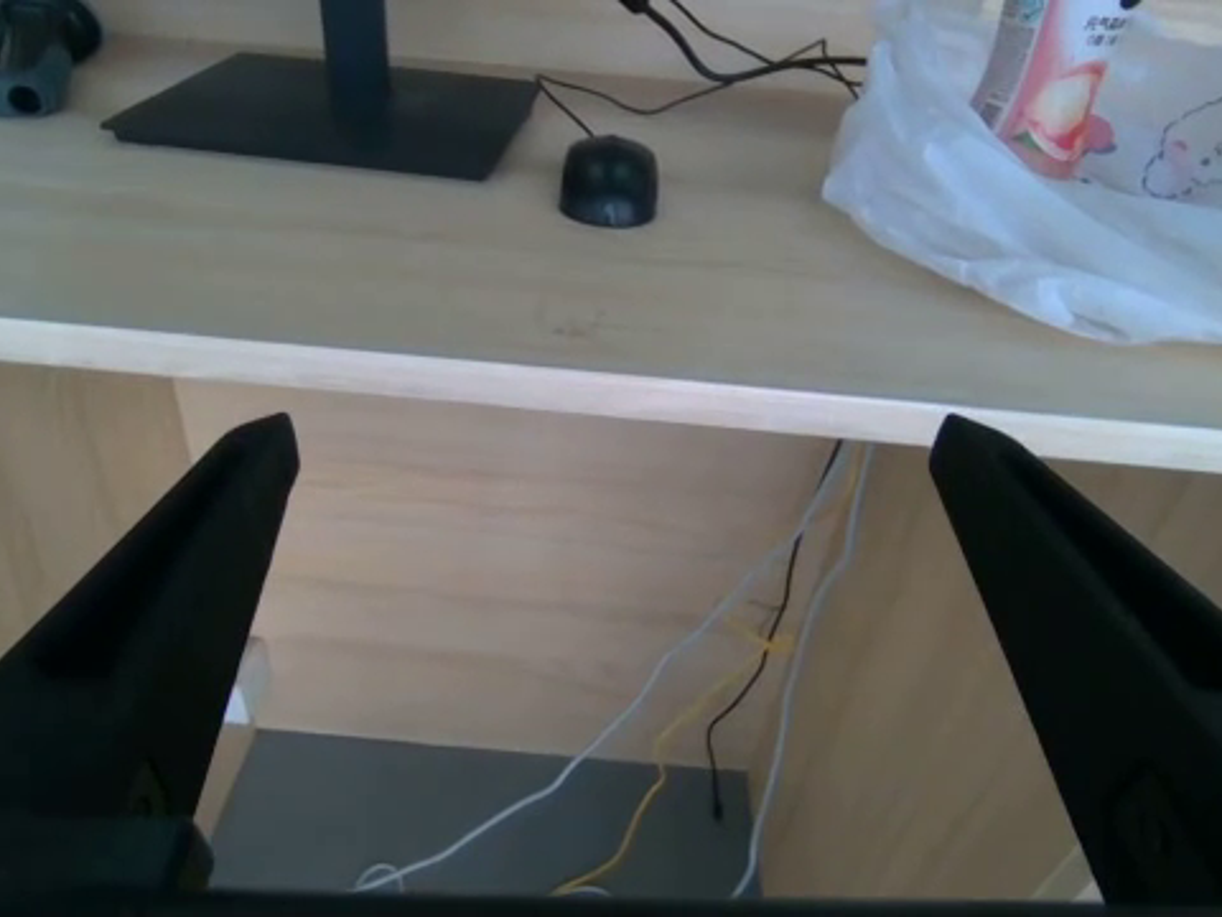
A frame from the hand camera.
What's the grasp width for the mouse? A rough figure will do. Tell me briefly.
Somewhere near 47 mm.
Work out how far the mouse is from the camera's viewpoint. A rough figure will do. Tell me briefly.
Looks like 408 mm.
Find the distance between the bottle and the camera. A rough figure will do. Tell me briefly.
About 410 mm.
